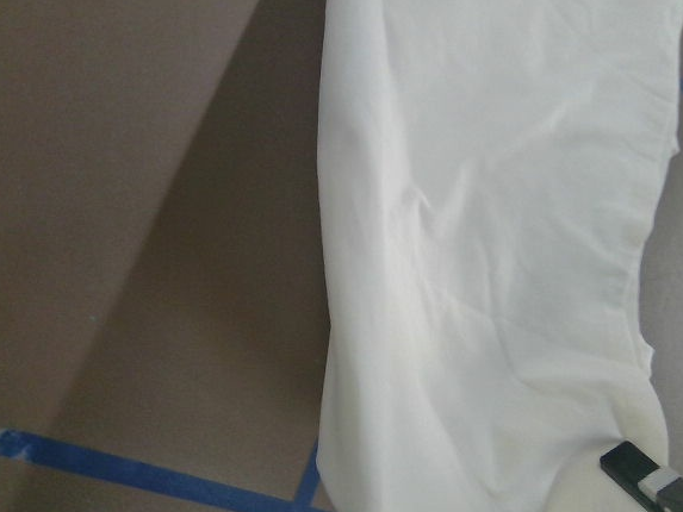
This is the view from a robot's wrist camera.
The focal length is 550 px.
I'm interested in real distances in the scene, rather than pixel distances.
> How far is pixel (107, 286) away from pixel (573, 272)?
I'd say 27.7 centimeters.
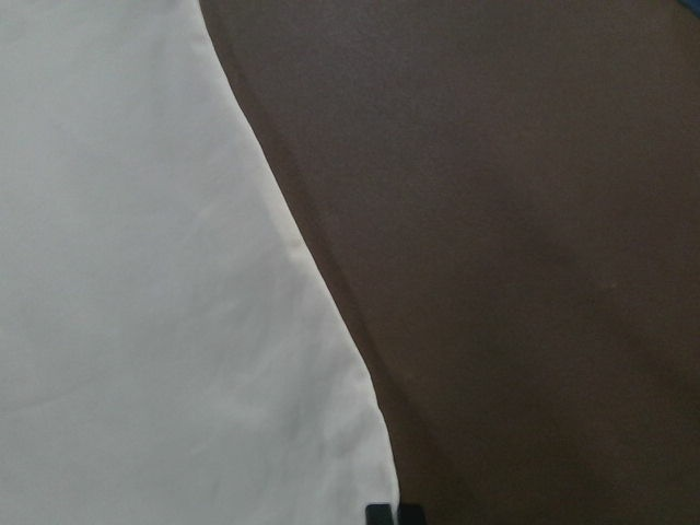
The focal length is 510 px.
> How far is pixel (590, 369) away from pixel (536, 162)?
I'd say 7.6 centimeters.
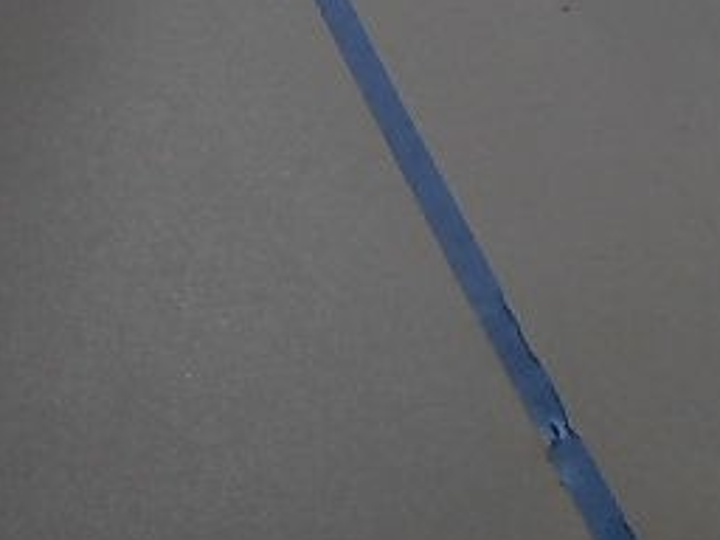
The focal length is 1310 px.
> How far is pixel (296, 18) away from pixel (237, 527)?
I'd say 14.4 centimeters.
